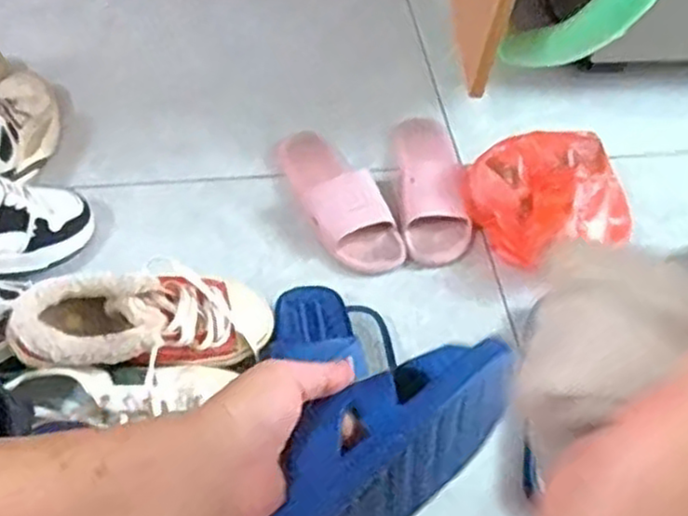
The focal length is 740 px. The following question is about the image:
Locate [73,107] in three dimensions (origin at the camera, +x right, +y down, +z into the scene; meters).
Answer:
(-0.371, -0.206, 1.000)

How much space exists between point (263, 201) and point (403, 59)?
0.389 m

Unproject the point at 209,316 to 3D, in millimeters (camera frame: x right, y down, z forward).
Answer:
(-123, 53, 672)

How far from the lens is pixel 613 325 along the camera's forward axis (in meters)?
0.219

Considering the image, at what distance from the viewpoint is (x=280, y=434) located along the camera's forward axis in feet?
1.145

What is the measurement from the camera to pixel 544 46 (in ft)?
3.045

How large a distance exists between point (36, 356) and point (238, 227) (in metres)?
0.366

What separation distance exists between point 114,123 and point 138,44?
17.6 centimetres

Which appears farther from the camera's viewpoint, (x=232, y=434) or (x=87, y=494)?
(x=232, y=434)

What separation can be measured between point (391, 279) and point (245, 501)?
609mm

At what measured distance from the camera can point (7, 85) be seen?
0.966m

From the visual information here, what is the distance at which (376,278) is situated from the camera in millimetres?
917

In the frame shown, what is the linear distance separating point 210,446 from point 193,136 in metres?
0.758

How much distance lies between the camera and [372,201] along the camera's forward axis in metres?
0.902

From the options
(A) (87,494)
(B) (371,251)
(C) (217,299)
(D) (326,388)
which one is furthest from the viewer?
(B) (371,251)

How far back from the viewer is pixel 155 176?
961 mm

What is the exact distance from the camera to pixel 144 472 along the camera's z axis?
298 millimetres

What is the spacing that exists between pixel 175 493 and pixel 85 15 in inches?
40.37

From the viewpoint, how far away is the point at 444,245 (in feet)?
3.062

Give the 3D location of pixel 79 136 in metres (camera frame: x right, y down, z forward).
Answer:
(-0.356, -0.164, 0.984)

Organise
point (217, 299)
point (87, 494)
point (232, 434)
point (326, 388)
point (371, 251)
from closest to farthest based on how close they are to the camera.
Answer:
point (87, 494) < point (232, 434) < point (326, 388) < point (217, 299) < point (371, 251)

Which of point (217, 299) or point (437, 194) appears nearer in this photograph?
point (217, 299)

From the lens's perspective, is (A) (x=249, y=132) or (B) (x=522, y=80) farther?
(B) (x=522, y=80)
